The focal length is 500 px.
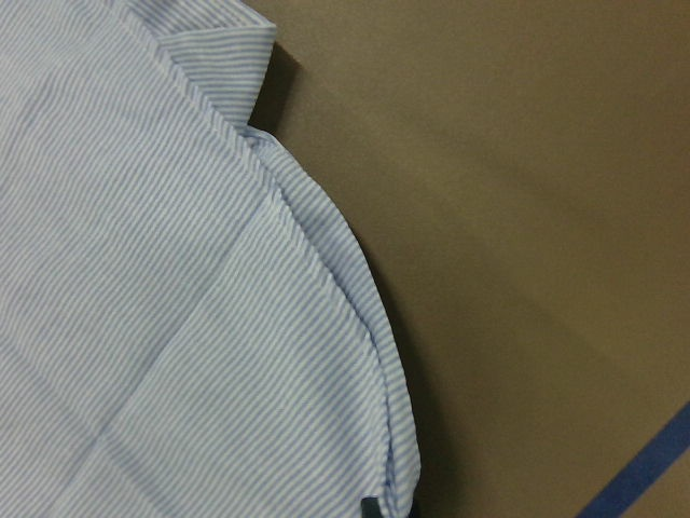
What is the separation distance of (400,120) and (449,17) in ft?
0.133

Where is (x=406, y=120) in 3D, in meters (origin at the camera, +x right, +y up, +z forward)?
(0.022, 0.051, 0.184)

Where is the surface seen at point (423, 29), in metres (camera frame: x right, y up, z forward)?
(0.028, 0.084, 0.184)

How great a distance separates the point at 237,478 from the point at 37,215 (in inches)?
5.24

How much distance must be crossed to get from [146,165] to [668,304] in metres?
0.192

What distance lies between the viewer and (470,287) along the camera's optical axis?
0.178 meters

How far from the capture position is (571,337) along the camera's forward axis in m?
0.171

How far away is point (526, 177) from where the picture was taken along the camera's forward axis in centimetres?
17.5

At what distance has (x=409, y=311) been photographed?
0.599ft

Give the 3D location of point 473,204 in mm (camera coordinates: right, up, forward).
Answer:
(46, 19, 179)

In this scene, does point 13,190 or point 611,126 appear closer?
point 611,126

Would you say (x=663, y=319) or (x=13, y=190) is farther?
(x=13, y=190)

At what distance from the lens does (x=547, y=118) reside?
17.4cm

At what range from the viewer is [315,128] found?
192 mm

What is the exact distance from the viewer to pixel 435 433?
18.0 cm

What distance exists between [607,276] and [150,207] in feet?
0.544

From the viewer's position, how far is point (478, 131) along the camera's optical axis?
0.179m

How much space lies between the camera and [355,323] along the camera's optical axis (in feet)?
0.535

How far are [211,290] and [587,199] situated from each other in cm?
13.6

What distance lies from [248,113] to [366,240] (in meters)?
0.066
